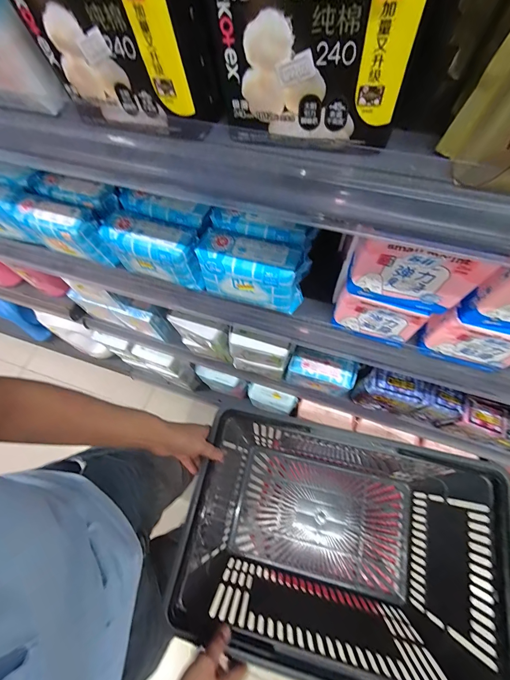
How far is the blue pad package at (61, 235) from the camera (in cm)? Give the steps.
Endpoints: (16, 206), (119, 264)
Real size ≈ 17.2 cm
Apparent size = √((119 − 16)² + (264 − 206)²) = 118 px
Focal length ≈ 300 px
Depth = focal length × real size / apparent size = 300 × 17.2 / 118 = 43.7 cm
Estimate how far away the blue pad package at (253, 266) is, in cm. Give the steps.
Endpoints: (195, 249), (305, 276)
Real size ≈ 14.9 cm
Apparent size = √((305 − 195)² + (276 − 249)²) = 113 px
Depth = focal length × real size / apparent size = 300 × 14.9 / 113 = 39.6 cm
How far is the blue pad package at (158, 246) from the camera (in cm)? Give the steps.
Endpoints: (98, 233), (198, 262)
Real size ≈ 14.3 cm
Apparent size = √((198 − 98)² + (262 − 233)²) = 104 px
Depth = focal length × real size / apparent size = 300 × 14.3 / 104 = 41.2 cm
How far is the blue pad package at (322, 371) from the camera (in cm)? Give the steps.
Endpoints: (288, 363), (355, 382)
Real size ≈ 15.2 cm
Apparent size = √((355 − 288)² + (382 − 363)²) = 70 px
Depth = focal length × real size / apparent size = 300 × 15.2 / 70 = 65.1 cm
